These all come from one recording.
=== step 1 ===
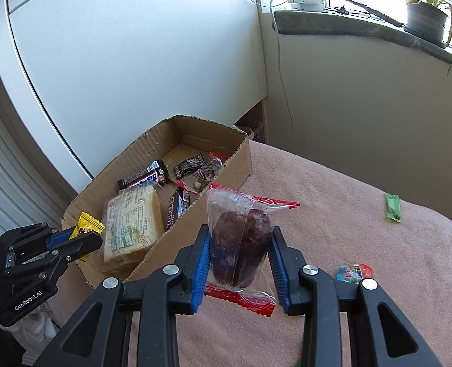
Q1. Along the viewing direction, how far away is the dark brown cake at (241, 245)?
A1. 0.097 meters

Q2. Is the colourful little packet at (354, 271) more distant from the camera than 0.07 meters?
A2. Yes

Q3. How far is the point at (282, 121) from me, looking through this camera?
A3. 0.720 meters

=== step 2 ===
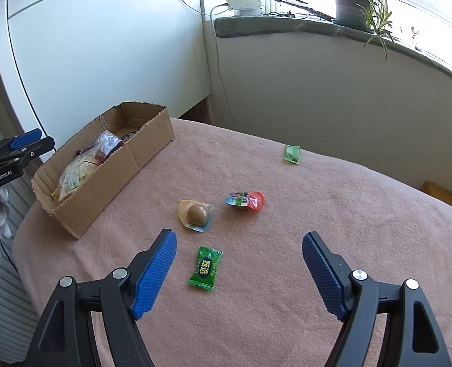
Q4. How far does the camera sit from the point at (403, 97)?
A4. 0.394 meters

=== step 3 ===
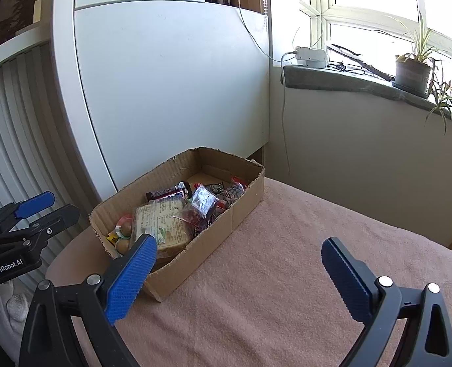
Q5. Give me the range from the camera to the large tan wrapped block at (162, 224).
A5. 0.258 meters

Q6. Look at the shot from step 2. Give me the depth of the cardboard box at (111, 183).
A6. 0.260 meters

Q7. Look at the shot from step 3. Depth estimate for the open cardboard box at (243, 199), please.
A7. 0.283 meters

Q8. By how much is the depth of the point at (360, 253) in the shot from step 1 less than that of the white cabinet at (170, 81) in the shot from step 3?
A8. 0.201 meters

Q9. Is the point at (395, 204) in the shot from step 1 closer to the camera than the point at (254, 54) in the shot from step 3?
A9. Yes

